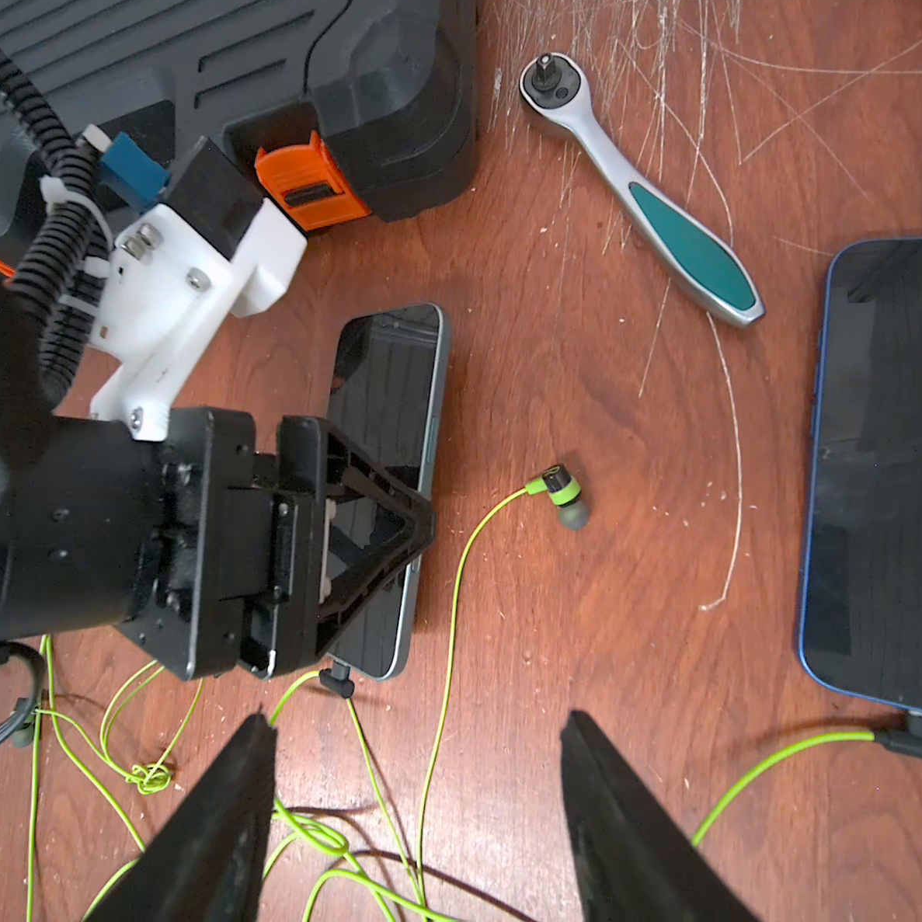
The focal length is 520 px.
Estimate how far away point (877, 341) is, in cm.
17.8
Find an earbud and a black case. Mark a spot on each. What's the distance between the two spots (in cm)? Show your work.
Earbud: pixel (556, 480), depth ≈ 20.8 cm
Black case: pixel (245, 69), depth ≈ 21.4 cm
Offset across the image ≈ 20.0 cm
Depth offset = 21.4 - 20.8 = 0.6 cm
Total distance = sqrt(offset across the image^2 + depth offset^2) = sqrt(20.0^2 + 0.6^2) = 20.0 cm
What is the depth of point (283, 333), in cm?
28.6
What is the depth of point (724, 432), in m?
0.199
